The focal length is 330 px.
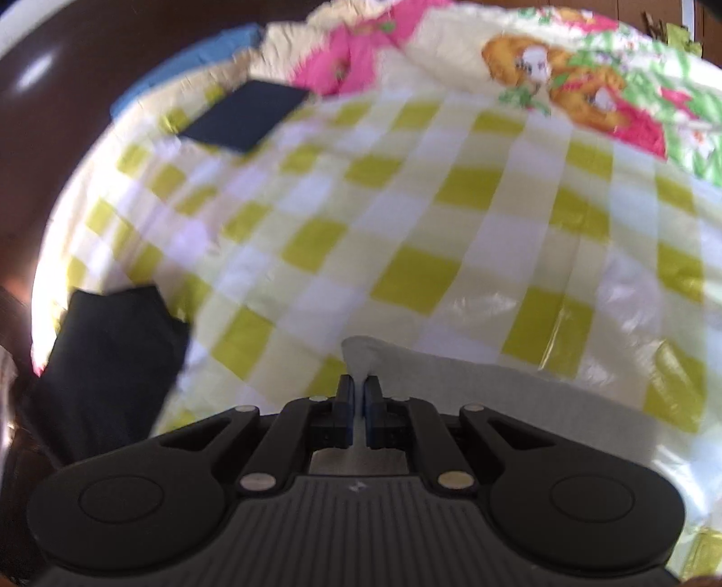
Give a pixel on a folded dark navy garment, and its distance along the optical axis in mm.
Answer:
[246, 117], 509 mm

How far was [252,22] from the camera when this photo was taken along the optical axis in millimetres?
715

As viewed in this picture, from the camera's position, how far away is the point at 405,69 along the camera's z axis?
45.0cm

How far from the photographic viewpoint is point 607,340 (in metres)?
0.181

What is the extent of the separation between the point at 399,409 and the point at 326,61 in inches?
28.67

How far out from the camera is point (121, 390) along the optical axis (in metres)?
0.274

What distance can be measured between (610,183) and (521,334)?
0.209 m

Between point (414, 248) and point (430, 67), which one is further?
point (430, 67)

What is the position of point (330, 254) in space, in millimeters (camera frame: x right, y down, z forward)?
(-23, -44, 301)

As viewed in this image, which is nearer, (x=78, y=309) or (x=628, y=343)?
(x=628, y=343)

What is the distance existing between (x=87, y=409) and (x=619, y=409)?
0.455 metres

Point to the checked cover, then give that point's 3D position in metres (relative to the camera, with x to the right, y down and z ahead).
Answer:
(406, 216), at (0.046, -0.079, 0.298)

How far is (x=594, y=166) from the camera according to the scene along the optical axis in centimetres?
26.9

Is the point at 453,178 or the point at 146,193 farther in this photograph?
the point at 146,193

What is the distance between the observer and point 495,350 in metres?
0.212

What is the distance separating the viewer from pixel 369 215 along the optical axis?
31.2 centimetres

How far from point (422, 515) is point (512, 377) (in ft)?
0.474

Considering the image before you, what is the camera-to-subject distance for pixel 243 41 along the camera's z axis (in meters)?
0.555

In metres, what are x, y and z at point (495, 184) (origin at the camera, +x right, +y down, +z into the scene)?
(0.130, -0.111, 0.279)

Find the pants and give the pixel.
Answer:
(474, 384)
